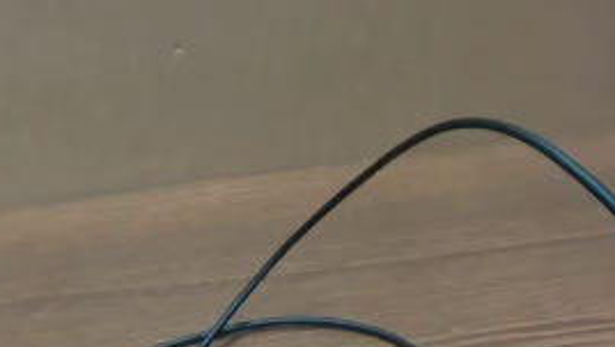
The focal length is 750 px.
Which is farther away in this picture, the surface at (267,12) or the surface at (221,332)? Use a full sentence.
Out of the surface at (267,12) and the surface at (221,332), the one further from the camera is the surface at (267,12).
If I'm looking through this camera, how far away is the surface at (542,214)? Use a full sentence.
The z-distance from the camera to the surface at (542,214) is 53.8 centimetres.
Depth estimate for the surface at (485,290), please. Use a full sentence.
As far as I can tell, the surface at (485,290) is 45.8 centimetres from the camera.
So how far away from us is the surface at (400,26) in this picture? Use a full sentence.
The z-distance from the camera to the surface at (400,26) is 61.5 centimetres.
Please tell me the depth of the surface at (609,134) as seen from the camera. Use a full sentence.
The image puts the surface at (609,134) at a depth of 65.7 centimetres.
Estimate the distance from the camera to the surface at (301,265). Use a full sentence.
The z-distance from the camera to the surface at (301,265) is 49.3 centimetres.
